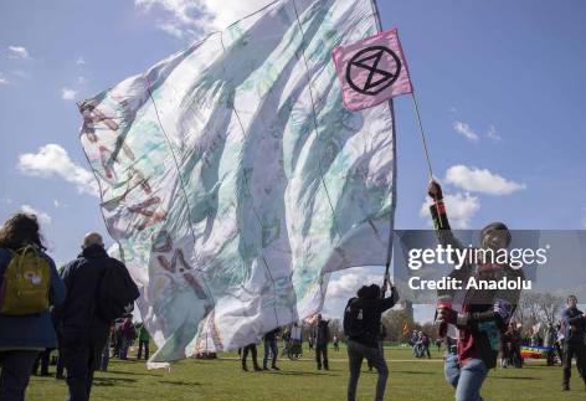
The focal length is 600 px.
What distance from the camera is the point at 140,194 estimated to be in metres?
11.9

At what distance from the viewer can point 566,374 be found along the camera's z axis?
52.7 ft

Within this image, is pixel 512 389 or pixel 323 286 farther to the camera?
pixel 512 389

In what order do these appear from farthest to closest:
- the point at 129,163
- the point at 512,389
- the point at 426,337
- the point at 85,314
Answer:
the point at 426,337 → the point at 512,389 → the point at 129,163 → the point at 85,314

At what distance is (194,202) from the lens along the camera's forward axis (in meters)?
11.6

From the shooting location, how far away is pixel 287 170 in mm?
11166

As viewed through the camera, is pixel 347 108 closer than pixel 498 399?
Yes

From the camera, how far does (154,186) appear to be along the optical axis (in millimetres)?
11879

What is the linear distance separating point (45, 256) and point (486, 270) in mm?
4523

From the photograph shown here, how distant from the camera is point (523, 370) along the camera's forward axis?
86.4ft

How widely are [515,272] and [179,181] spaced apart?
7408 mm

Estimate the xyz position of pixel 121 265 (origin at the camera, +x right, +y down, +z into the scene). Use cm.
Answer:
(-218, 82, 780)

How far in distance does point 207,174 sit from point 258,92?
1.89m

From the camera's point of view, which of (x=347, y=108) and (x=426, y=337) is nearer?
(x=347, y=108)

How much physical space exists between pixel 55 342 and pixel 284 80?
22.7 feet

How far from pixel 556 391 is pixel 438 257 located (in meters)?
11.0

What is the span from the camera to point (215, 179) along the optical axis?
1161cm

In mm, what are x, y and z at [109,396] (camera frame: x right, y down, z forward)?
(-3833, 4110, 12995)

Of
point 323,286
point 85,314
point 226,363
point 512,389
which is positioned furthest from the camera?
point 226,363

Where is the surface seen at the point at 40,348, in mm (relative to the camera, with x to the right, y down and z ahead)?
(-2525, 1475, 6221)

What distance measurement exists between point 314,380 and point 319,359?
731 centimetres

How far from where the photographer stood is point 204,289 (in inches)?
432

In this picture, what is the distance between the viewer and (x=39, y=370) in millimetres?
19439
